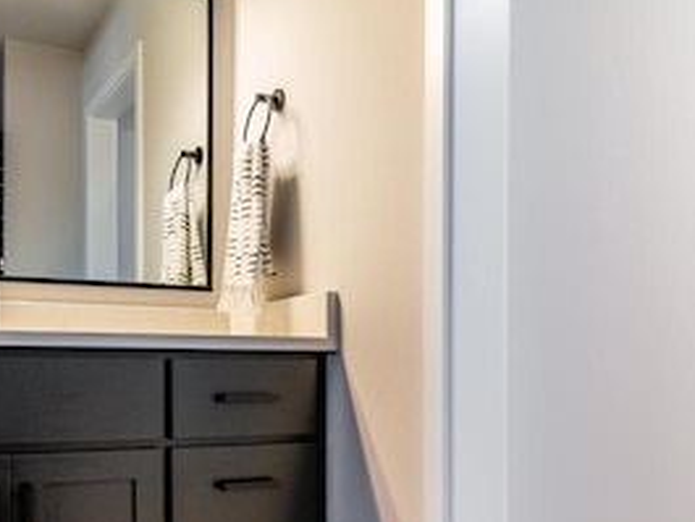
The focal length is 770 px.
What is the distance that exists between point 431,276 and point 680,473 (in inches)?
35.2

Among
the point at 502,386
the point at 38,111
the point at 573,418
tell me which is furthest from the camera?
the point at 38,111

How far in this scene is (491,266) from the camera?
1436 millimetres

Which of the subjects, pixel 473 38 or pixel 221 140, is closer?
pixel 473 38

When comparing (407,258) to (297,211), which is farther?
(297,211)

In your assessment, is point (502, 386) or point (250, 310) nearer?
point (502, 386)

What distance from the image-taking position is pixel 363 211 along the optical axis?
1659 mm

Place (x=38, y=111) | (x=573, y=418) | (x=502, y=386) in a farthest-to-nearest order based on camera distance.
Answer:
1. (x=38, y=111)
2. (x=573, y=418)
3. (x=502, y=386)

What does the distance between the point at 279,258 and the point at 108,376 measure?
640mm

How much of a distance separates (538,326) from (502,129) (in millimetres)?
442

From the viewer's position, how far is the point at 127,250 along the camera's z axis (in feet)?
6.80

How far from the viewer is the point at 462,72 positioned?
1444 millimetres

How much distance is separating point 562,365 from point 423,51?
2.35 ft

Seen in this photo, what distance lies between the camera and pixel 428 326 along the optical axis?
1410 mm

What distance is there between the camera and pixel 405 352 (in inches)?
58.2

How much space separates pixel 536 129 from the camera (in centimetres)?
172

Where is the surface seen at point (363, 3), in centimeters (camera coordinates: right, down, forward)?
(2, -52, 171)

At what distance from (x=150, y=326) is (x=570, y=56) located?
1.21 metres

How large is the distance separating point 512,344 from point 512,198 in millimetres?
303

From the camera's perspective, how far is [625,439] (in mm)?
1771

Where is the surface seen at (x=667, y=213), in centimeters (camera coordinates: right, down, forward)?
(72, -9, 189)

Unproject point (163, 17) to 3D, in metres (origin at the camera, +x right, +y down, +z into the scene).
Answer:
(-0.53, -0.68, 2.23)

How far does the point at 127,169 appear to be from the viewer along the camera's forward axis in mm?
2137
